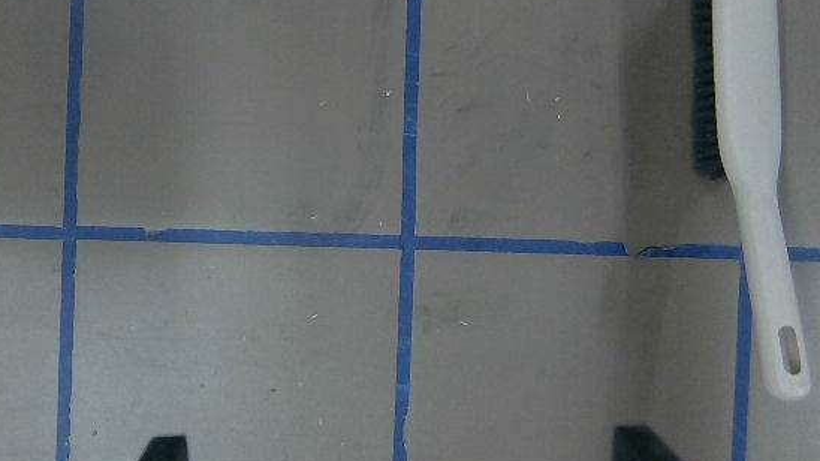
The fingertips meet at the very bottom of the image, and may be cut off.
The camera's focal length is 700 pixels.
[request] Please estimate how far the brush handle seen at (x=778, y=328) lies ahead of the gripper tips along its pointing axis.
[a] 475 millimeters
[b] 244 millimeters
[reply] [b]
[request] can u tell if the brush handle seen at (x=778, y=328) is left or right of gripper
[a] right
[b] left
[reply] [a]
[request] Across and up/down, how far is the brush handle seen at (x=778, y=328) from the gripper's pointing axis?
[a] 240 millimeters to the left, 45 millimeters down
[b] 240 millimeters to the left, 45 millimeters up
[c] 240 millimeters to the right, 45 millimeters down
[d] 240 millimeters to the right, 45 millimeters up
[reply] [c]
